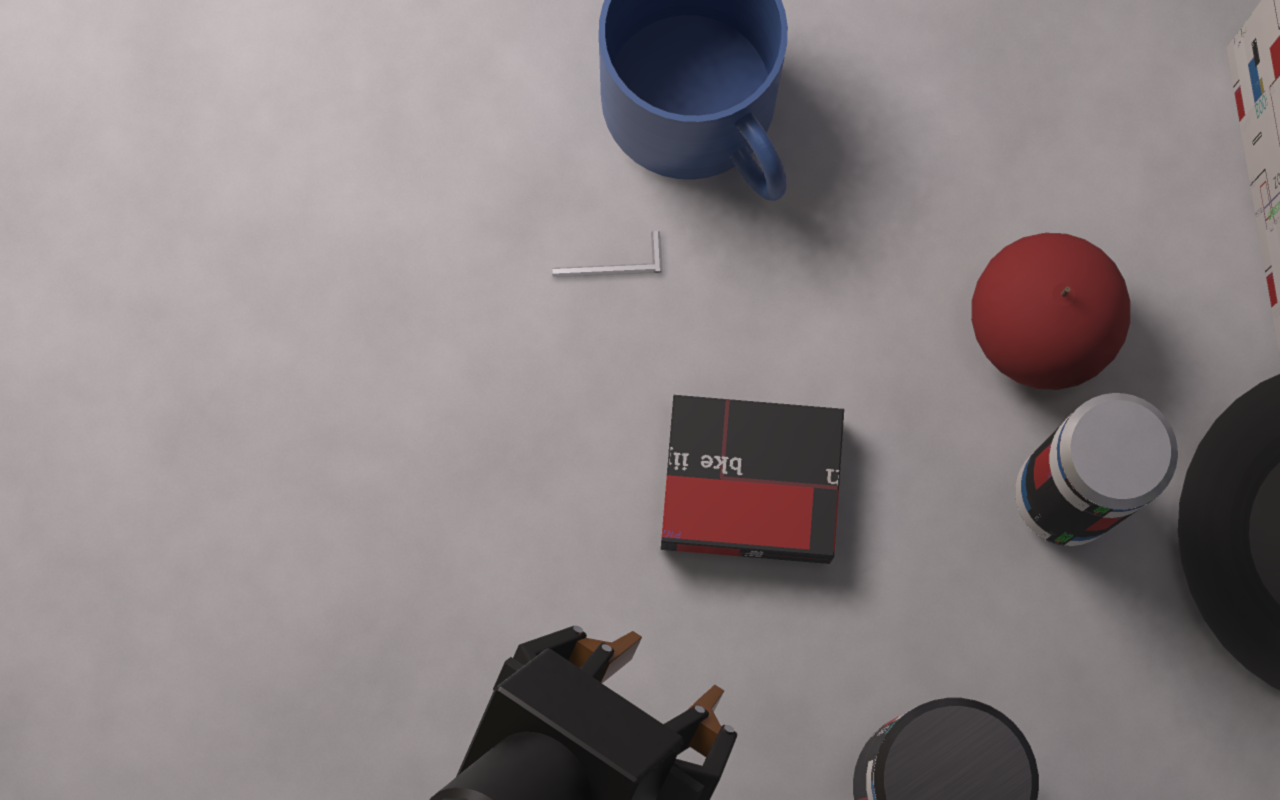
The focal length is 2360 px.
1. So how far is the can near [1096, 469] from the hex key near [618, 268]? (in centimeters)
28.0cm.
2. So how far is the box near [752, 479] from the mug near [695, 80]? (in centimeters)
21.6cm.
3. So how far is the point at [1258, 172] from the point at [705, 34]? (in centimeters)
29.2cm.
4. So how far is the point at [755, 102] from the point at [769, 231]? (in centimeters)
10.1cm.
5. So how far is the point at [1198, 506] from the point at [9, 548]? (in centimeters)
59.3cm.
